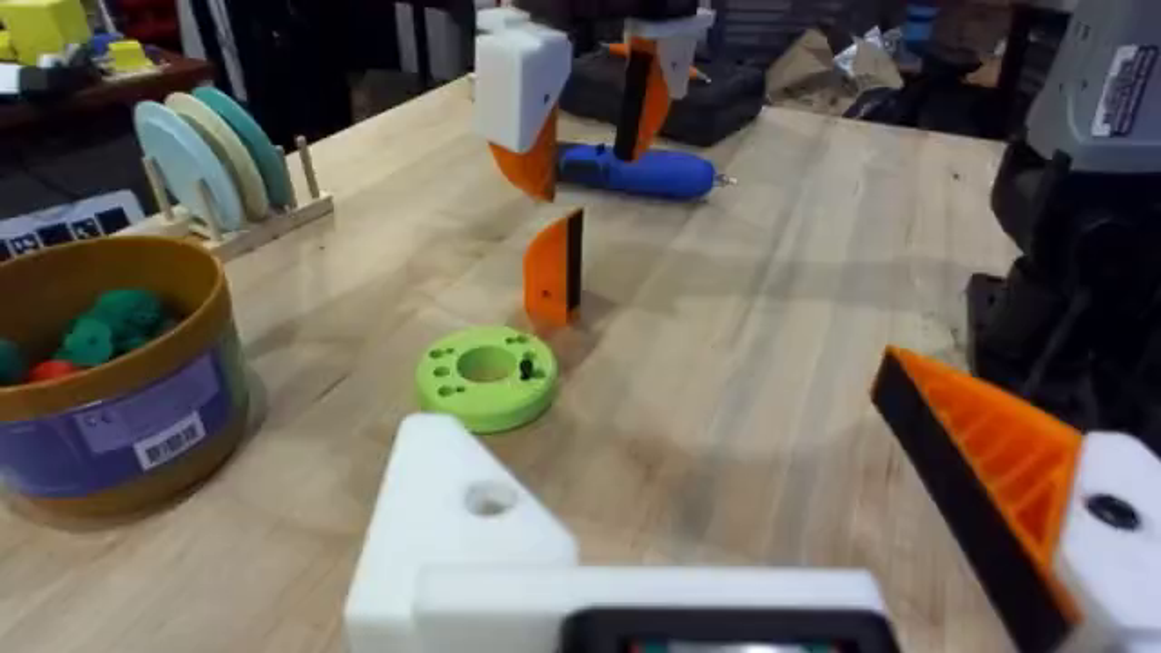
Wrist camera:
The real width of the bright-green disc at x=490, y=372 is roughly 87 mm.
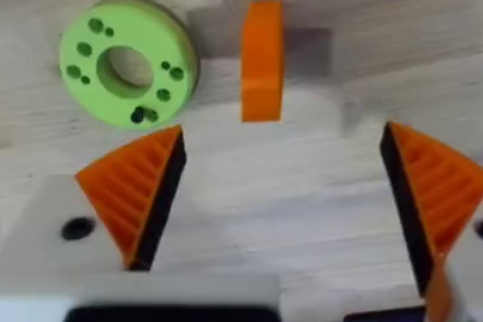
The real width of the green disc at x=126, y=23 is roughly 85 mm.
